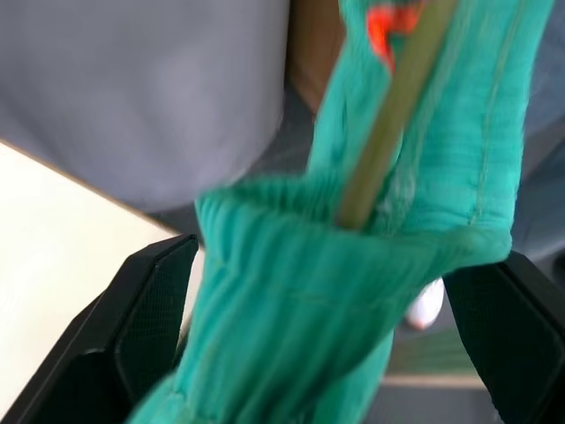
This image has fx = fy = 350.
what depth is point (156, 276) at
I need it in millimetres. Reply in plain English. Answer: From where the picture was taken, point (156, 276) is about 74 mm away.
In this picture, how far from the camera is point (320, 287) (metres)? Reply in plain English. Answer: The camera is separated from point (320, 287) by 0.061 m.
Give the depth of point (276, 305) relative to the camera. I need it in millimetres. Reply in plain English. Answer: The distance from the camera to point (276, 305) is 61 mm.
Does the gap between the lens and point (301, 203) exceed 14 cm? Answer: No.
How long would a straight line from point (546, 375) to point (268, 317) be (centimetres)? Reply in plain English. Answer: A straight line from point (546, 375) to point (268, 317) would be 5.2 cm long.
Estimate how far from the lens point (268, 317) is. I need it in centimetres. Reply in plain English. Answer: The estimated depth of point (268, 317) from the camera is 6.1 cm.
